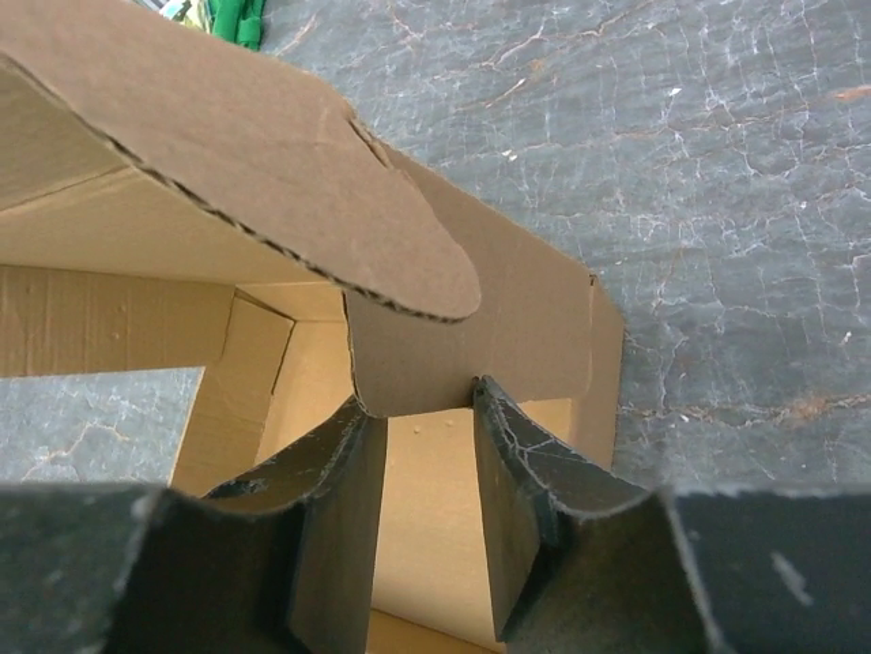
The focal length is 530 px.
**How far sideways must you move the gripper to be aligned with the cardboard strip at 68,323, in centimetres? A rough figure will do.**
Left by 19 cm

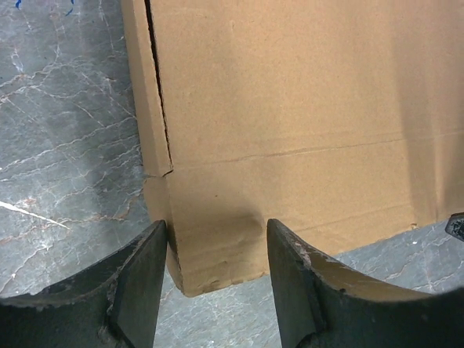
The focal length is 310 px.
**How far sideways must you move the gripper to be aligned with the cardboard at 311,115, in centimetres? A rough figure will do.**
Right by 5 cm

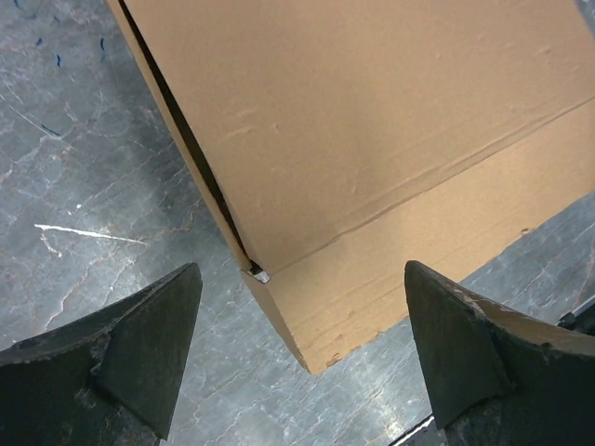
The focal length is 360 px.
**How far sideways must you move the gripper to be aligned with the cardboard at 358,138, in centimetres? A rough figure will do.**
Right by 3 cm

